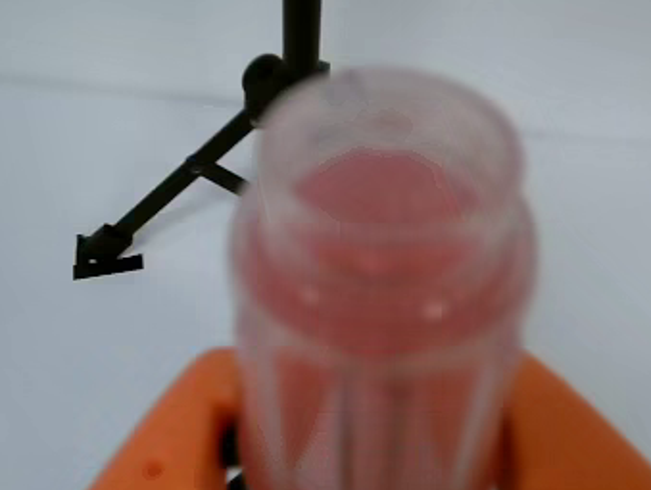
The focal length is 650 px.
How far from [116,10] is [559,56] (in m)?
0.25

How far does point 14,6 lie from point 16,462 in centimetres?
24.5

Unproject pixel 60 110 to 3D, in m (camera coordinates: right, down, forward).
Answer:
(-0.159, -0.081, 0.393)

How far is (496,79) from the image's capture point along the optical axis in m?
0.37

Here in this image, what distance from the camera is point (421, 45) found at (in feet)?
1.17

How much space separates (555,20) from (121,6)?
238mm

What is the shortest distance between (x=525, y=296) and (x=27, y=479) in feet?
0.77

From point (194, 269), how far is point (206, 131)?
0.322 feet

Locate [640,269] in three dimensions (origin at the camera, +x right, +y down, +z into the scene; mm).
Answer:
(163, 13, 338)

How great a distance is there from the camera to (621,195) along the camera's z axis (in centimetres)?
36.9

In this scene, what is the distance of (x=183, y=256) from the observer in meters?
0.34

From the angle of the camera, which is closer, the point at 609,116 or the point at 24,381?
the point at 24,381

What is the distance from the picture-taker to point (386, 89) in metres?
0.37

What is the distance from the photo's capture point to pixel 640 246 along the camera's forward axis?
1.139ft

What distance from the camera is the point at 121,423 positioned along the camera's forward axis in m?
0.28

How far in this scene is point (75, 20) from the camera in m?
0.37

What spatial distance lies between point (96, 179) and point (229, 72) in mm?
99

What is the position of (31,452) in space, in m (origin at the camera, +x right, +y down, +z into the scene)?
(-0.118, 0.083, 0.274)

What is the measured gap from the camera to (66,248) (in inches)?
13.20
